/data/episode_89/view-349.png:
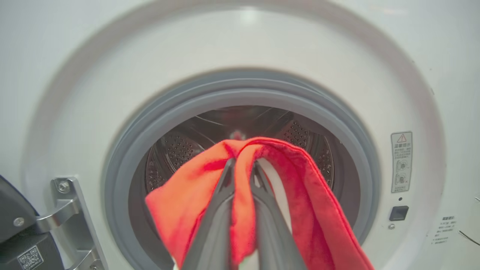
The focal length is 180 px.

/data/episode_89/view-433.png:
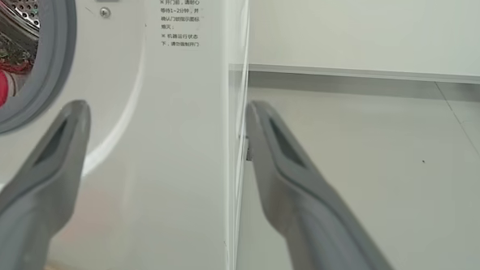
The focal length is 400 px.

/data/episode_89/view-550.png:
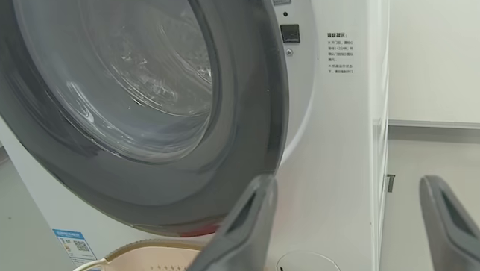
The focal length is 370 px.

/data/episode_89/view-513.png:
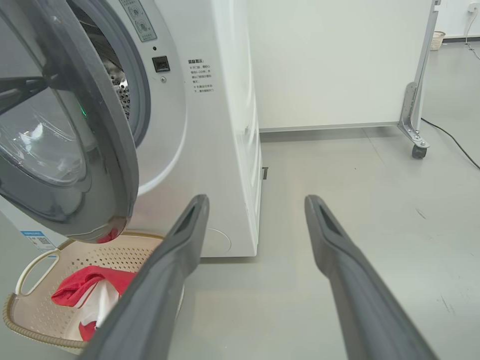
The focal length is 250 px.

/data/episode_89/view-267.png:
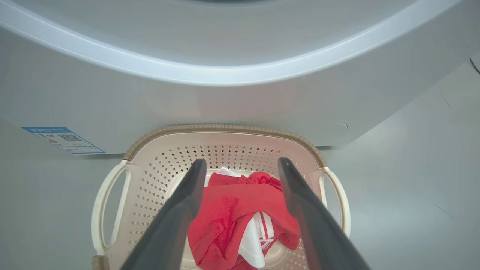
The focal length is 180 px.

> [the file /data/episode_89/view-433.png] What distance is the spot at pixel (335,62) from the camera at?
38.3 inches
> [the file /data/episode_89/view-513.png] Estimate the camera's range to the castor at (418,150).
33.6 inches
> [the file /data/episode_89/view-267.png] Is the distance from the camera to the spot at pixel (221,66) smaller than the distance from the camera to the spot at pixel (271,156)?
Yes
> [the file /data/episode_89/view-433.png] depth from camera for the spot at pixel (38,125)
14.2 inches
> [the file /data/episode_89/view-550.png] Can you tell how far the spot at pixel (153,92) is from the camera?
22.1 inches
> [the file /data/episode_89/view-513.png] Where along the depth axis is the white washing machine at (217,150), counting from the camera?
16.7 inches
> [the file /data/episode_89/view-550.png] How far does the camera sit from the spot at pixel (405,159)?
38.9 inches
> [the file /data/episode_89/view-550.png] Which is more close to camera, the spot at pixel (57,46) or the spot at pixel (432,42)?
The spot at pixel (57,46)
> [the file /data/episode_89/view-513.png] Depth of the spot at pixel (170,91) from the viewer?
15.6 inches
